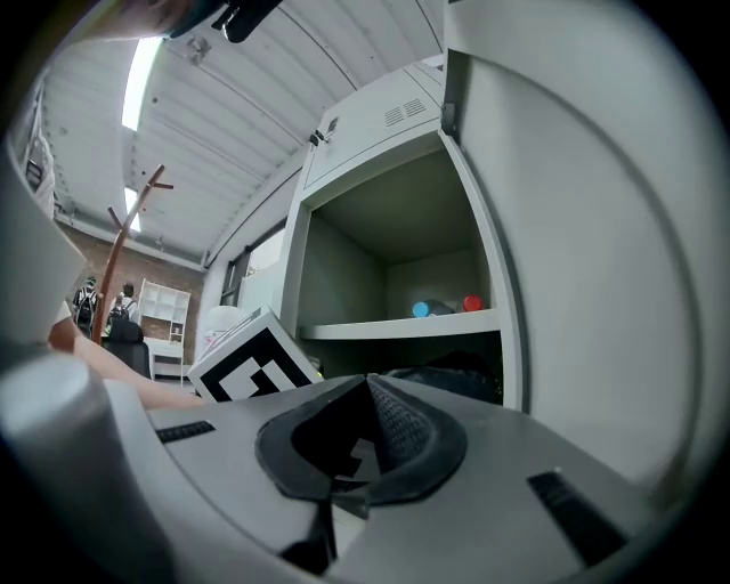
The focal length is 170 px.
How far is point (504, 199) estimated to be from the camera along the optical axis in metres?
0.099

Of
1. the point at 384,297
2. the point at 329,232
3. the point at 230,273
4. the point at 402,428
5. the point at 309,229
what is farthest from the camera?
the point at 230,273

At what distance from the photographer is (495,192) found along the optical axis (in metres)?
0.109

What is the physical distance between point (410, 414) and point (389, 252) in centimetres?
48.3

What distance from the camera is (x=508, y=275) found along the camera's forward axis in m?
0.095

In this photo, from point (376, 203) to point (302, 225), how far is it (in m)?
0.141

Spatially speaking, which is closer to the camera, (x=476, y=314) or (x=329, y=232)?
(x=476, y=314)

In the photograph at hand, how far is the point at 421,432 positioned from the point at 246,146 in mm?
2314

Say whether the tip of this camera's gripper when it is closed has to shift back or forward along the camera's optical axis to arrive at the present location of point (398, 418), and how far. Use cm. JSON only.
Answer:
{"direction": "back", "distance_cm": 3.5}

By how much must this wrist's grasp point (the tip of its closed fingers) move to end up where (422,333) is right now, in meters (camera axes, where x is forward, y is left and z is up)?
(0.067, -0.065, 0.008)

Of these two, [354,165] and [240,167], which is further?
[240,167]

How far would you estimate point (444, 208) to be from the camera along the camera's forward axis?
0.313 m

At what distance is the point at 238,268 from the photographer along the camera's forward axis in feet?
8.707

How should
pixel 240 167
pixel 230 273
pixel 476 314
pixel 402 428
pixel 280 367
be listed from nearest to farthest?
pixel 402 428, pixel 280 367, pixel 476 314, pixel 240 167, pixel 230 273

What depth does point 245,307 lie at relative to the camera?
2060 mm

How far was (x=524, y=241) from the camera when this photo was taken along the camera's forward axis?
8.6 cm

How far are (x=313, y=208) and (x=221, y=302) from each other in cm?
371.4

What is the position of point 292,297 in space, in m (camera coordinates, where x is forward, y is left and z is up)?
(0.240, 0.109, -0.010)

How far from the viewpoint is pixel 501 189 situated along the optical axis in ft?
0.329

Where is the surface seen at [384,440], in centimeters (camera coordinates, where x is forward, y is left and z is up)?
(7.9, -1.0, -8.5)

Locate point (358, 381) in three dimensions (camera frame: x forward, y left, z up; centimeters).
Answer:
(9.7, 0.5, -5.5)

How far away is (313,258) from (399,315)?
0.358 meters

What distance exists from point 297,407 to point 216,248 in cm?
401.9

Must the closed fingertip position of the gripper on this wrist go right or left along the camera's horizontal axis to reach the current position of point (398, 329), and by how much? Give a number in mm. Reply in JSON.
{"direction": "right", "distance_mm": 42}

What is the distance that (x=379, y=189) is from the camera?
271 millimetres

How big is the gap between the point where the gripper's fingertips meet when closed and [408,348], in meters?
0.458
